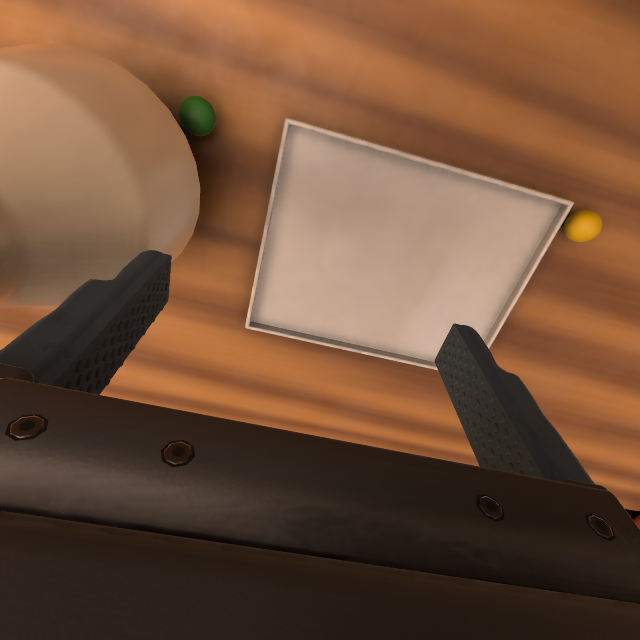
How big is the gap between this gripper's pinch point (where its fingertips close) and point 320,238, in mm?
111

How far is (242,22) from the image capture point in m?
0.198

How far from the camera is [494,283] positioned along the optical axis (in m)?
0.268

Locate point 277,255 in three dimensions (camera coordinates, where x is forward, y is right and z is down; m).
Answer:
(0.257, -0.028, -0.043)

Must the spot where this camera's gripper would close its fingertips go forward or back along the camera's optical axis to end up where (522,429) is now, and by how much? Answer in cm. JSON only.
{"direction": "back", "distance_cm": 4.7}

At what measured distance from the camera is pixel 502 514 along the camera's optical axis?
63mm

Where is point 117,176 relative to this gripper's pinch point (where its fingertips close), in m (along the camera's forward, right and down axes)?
(-0.016, -0.069, -0.048)

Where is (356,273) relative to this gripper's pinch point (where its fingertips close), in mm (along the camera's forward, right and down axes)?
(111, 28, -29)

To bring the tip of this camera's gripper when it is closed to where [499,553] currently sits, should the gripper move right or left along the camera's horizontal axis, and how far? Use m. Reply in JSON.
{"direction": "right", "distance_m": 0.029}

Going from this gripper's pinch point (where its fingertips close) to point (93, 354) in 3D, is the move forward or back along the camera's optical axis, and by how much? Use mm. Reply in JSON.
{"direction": "back", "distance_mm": 59}

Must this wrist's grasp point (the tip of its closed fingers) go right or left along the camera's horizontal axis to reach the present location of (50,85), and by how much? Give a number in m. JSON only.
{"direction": "left", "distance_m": 0.086}

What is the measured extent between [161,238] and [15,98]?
2.50 inches

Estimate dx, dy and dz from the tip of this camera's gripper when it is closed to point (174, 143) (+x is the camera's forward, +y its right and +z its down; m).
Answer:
(0.017, -0.062, -0.075)

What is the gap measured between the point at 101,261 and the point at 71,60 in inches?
3.08

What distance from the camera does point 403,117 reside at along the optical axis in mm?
220

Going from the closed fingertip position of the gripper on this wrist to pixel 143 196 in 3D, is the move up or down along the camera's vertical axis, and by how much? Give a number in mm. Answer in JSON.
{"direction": "up", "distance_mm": 44}

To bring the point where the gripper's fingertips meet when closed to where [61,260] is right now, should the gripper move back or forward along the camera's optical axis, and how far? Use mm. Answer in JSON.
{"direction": "back", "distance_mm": 24}

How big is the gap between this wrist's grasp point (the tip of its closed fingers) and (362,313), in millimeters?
131

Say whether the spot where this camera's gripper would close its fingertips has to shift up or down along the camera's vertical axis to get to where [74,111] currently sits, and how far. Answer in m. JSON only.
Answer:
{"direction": "up", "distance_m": 0.066}

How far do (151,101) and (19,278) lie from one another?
9.5 cm
